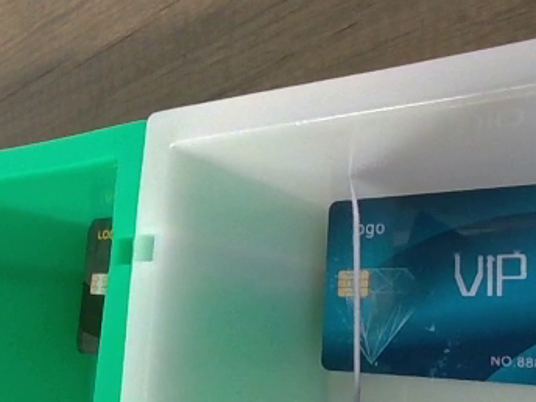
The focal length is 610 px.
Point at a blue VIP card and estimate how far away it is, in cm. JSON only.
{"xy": [491, 282], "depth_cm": 16.5}
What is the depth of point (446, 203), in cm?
17.5
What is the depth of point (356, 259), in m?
0.19
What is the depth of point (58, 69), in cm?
32.4
